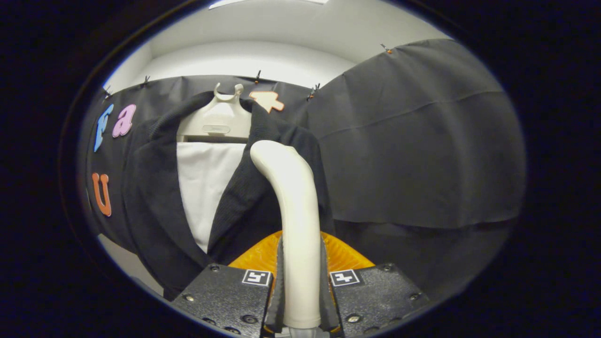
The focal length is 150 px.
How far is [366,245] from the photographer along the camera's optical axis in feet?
1.421

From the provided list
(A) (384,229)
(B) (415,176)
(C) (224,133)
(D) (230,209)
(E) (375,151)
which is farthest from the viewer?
(E) (375,151)

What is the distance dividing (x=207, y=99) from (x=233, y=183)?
215 mm

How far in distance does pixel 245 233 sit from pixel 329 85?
32.56 inches

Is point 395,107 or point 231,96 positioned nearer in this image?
point 231,96

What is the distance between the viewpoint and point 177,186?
162 millimetres

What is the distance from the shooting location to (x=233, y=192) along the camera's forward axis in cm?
19.1

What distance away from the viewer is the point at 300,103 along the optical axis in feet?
2.810

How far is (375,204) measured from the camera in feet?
1.412

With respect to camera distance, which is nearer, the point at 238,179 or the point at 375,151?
the point at 238,179

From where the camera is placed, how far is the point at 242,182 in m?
0.199

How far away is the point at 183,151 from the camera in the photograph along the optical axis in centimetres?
17.7

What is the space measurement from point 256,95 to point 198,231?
2.673 ft

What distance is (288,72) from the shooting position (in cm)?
82.7

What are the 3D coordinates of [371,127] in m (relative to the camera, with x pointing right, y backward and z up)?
(0.226, -0.460, 0.175)

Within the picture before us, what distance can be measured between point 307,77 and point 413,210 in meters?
1.114

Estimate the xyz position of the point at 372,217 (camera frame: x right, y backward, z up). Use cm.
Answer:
(21.8, -43.6, -16.7)

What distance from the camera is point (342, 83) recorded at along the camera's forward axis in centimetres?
58.4

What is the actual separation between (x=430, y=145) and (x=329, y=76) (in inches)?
44.08

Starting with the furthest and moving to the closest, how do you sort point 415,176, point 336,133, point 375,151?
1. point 336,133
2. point 375,151
3. point 415,176

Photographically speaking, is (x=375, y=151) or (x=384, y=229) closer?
(x=384, y=229)

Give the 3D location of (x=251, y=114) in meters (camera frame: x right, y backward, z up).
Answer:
(-0.098, -0.249, 0.123)

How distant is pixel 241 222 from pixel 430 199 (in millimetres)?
424
